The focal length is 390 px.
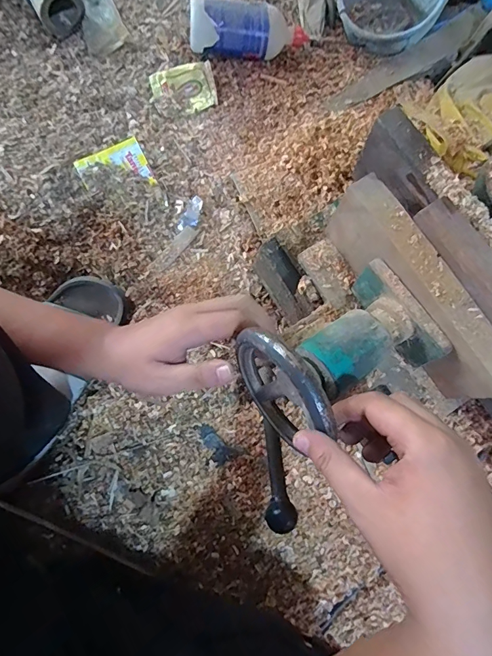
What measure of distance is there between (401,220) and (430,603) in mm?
267

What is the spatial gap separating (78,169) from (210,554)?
591 millimetres

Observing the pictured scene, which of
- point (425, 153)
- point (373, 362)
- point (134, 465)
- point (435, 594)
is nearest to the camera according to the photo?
point (435, 594)

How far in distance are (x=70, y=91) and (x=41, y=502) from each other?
626mm

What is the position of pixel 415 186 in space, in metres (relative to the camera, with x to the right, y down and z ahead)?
(0.152, -0.126, 0.346)

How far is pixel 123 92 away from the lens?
2.125 ft

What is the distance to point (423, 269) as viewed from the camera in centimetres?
31.5

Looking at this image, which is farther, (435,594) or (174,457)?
(174,457)

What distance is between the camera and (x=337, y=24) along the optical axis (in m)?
0.715

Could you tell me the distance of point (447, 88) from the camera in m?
0.576

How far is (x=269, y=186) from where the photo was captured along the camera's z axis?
0.555m

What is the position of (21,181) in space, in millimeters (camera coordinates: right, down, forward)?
(-335, -218, 592)

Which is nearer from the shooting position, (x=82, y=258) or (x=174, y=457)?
(x=174, y=457)

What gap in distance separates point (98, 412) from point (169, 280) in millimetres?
212

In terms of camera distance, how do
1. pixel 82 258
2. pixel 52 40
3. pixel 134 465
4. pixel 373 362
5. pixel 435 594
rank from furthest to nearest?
pixel 52 40 → pixel 82 258 → pixel 134 465 → pixel 373 362 → pixel 435 594

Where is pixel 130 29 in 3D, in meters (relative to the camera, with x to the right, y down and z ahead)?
(-0.201, -0.517, 0.686)

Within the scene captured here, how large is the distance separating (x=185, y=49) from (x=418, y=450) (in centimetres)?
72.5

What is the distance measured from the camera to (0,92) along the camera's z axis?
65.9 centimetres

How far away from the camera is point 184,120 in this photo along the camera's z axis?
0.637m

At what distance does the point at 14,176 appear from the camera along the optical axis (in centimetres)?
59.6

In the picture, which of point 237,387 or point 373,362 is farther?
point 237,387

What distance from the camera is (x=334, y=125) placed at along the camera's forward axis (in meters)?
0.518

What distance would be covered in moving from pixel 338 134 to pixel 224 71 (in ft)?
0.906
